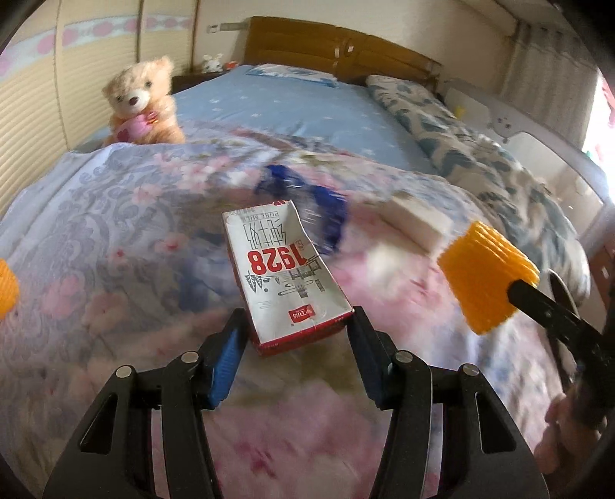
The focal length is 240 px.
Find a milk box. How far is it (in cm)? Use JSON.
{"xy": [283, 274], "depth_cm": 11.6}
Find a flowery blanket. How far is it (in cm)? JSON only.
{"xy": [115, 238], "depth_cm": 18.4}
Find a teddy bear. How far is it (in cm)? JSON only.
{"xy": [140, 103], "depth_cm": 28.0}
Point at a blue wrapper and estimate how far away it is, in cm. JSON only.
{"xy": [303, 192], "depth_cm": 19.4}
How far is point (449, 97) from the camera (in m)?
1.405
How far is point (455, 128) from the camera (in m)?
0.902
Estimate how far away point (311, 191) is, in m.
0.193
